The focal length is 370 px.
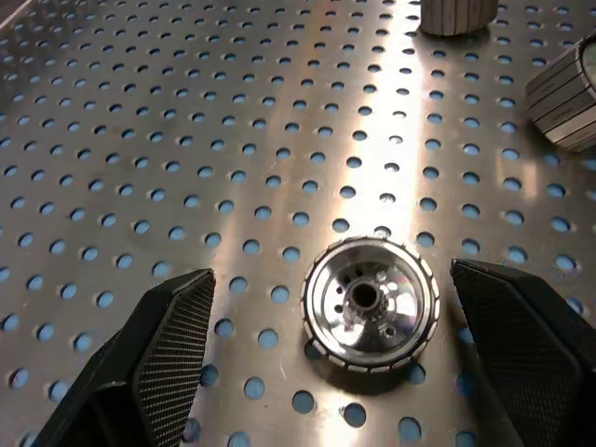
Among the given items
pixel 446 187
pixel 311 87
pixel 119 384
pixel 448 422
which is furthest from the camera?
pixel 311 87

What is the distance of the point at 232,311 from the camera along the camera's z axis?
0.414 ft

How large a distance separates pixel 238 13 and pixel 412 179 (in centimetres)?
15.9

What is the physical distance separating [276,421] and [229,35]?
20.1 centimetres

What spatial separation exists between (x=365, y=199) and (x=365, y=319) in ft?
0.188

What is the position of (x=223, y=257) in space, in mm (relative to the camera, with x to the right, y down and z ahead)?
(-28, 12, 138)

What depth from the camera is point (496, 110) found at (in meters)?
0.164

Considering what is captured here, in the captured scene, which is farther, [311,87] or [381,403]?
[311,87]

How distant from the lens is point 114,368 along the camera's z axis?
0.201 feet

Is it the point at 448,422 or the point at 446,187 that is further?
the point at 446,187

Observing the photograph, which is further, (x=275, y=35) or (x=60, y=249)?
(x=275, y=35)

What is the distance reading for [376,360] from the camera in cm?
9.7

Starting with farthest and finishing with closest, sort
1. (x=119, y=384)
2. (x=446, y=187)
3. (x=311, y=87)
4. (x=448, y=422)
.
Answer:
1. (x=311, y=87)
2. (x=446, y=187)
3. (x=448, y=422)
4. (x=119, y=384)

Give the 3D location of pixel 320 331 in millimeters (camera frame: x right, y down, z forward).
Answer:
(6, 29, 101)

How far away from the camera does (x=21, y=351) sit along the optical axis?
12.5 cm

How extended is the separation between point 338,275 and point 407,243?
0.126 ft

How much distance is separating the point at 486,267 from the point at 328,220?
0.211 ft

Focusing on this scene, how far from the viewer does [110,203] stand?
155 mm

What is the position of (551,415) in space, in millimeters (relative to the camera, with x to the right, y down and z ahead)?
(45, 33, 64)

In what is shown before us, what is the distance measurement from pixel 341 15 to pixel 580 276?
0.181 metres

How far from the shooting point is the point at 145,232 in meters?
0.147

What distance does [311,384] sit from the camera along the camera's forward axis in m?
0.112

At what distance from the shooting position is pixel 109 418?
6.0 cm
